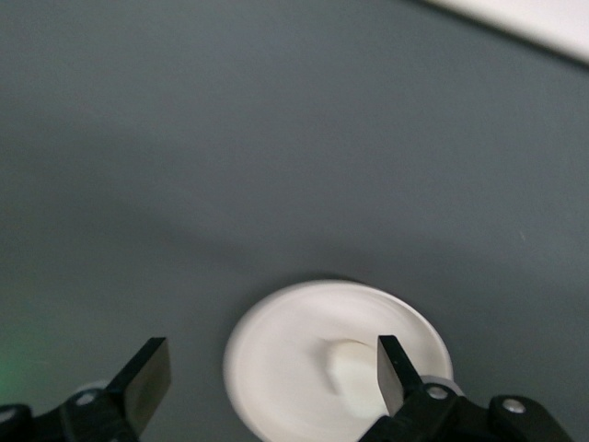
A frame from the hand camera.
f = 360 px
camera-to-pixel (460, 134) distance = 27.7 cm.
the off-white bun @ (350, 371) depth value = 34.1 cm.
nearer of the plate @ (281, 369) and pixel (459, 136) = Pixel (459, 136).
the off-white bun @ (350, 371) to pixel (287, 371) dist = 6.0 cm.
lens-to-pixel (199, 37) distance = 27.6 cm.
